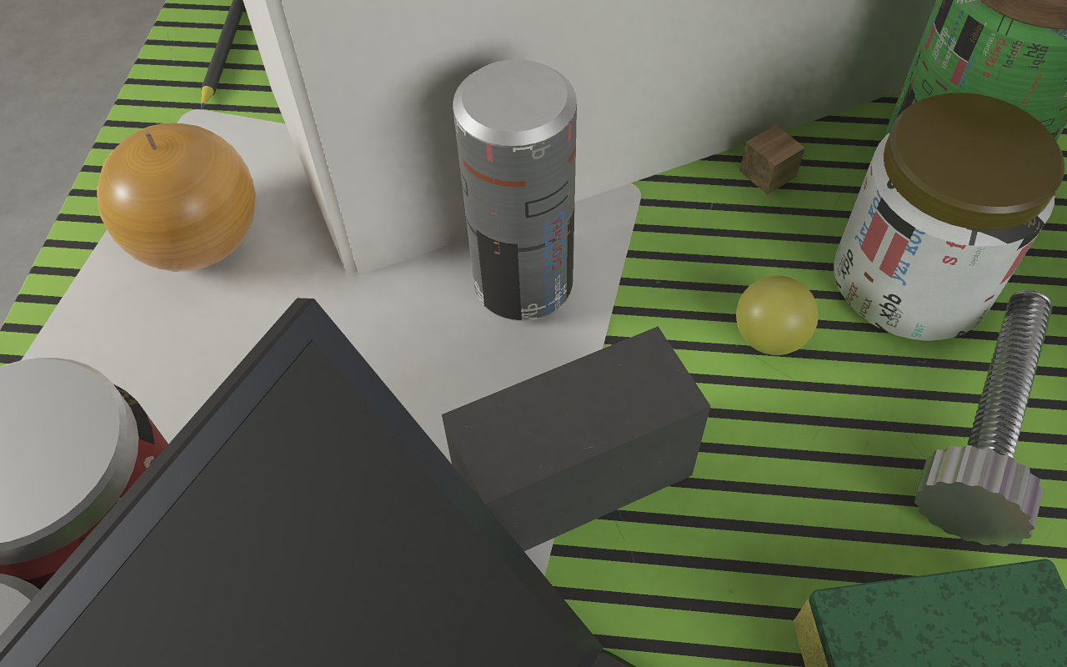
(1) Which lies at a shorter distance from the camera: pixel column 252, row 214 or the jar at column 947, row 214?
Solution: The jar at column 947, row 214, I think.
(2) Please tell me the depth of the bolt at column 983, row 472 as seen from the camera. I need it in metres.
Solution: The bolt at column 983, row 472 sits about 0.395 metres away.
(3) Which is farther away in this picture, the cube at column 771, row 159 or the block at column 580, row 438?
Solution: I'd go with the cube.
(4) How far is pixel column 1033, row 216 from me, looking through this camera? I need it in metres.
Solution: Looks like 0.417 metres.
